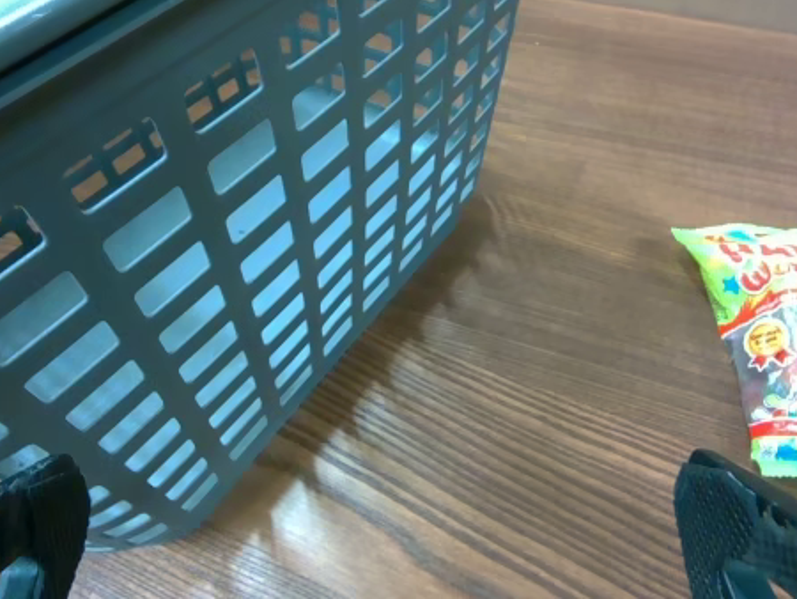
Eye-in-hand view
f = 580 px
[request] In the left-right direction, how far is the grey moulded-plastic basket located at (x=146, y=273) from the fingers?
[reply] 6.8 cm left
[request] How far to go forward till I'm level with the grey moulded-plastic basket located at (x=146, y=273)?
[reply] 7.7 cm
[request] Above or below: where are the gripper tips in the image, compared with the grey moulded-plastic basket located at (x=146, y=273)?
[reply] below
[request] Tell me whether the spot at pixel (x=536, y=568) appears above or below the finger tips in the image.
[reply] below
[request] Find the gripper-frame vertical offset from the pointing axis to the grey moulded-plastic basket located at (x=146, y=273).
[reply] 0.2 cm up
